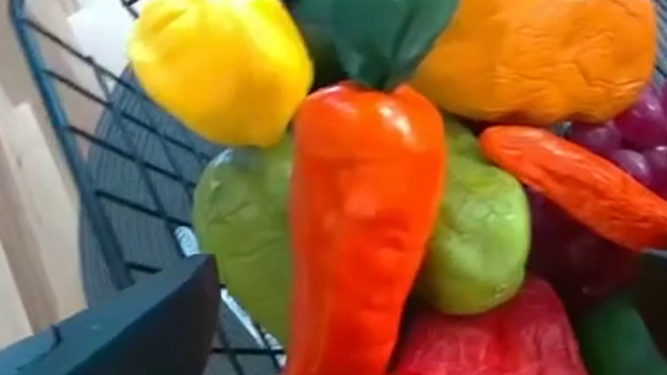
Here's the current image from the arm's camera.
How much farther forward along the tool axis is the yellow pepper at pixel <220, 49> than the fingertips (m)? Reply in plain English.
Along where the gripper points, the separation between its tips and the yellow pepper at pixel <220, 49> is 0.071m.
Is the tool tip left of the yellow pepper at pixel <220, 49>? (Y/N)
N
